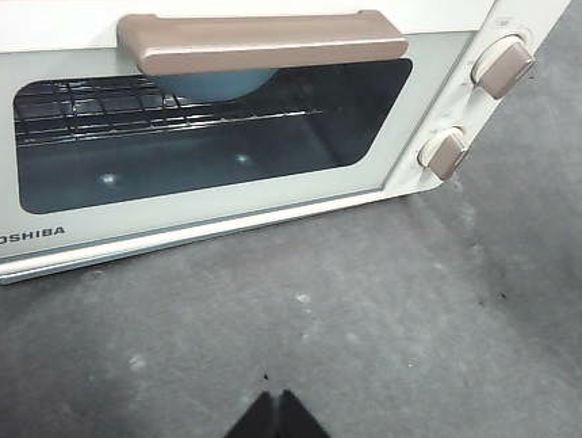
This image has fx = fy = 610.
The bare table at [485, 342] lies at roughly 45.6 cm from the camera.
